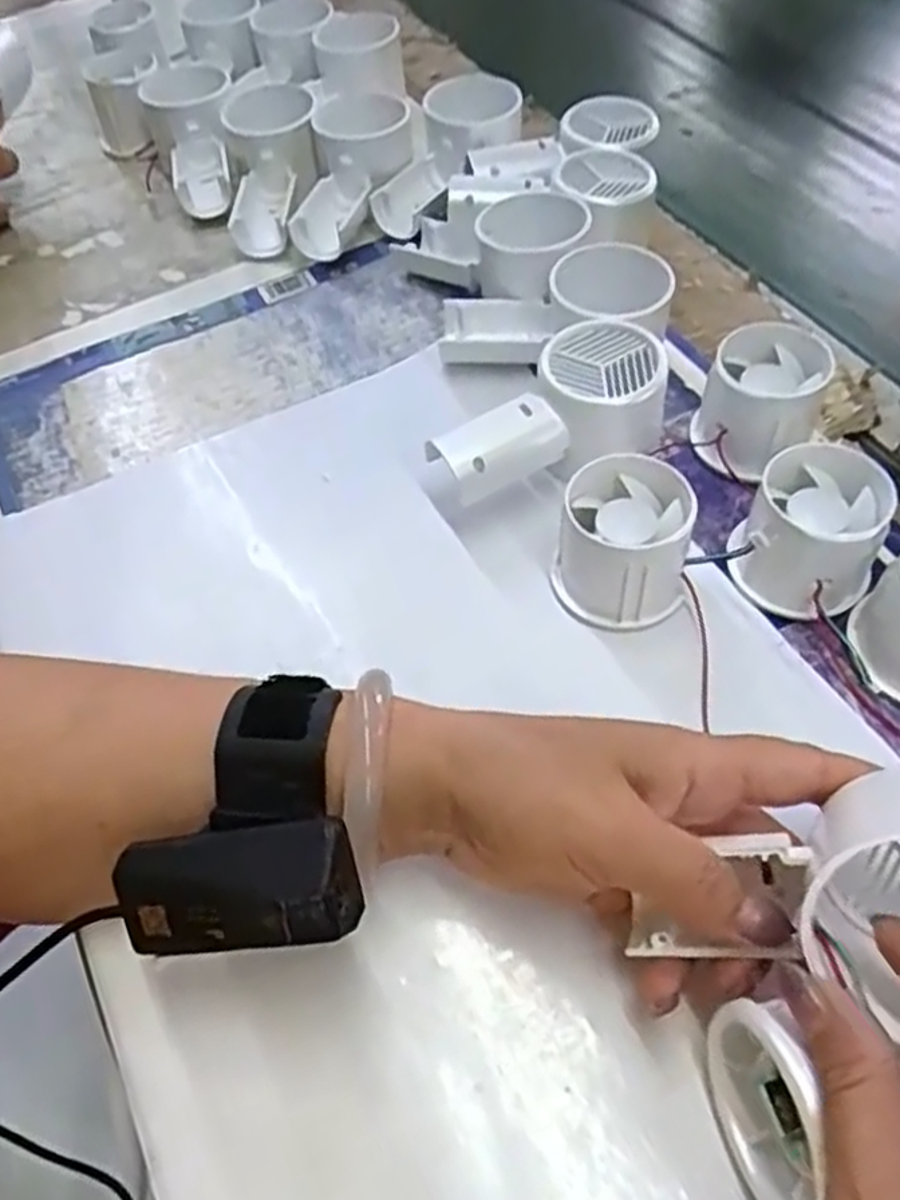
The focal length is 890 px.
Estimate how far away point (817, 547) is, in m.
0.346
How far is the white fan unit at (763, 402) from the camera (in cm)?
41.8
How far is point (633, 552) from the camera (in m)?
0.347
